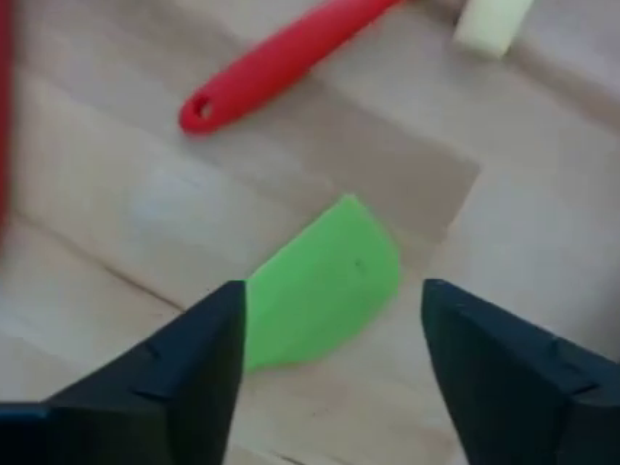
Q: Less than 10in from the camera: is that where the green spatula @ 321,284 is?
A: Yes
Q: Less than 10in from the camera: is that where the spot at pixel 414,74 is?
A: Yes
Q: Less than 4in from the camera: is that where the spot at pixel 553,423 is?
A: Yes
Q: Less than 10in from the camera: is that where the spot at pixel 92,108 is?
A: Yes
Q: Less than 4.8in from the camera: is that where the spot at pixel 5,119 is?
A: No
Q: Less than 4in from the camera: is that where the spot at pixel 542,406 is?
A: Yes
